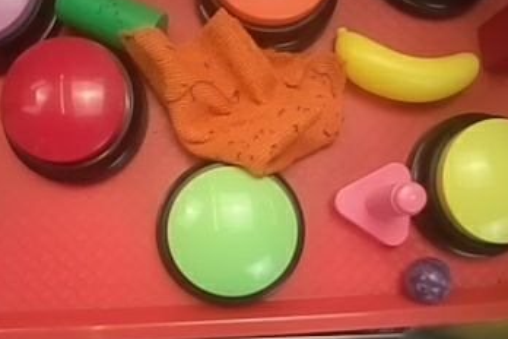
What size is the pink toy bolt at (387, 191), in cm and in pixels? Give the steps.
True span ≈ 4.6 cm
Edge pixels: (361, 230), (405, 167)
Apparent span = √((405 - 361)² + (230 - 167)²) = 77 px
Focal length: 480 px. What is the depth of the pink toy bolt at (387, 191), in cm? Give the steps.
Depth = focal length × true span / apparent span = 480 × 4.6 / 77 = 28.7 cm
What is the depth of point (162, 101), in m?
0.273
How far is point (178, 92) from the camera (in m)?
0.264
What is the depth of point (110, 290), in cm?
28.8
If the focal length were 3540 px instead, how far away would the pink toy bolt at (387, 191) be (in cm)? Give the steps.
Depth = focal length × true span / apparent span = 3540 × 4.6 / 77 = 211.5 cm
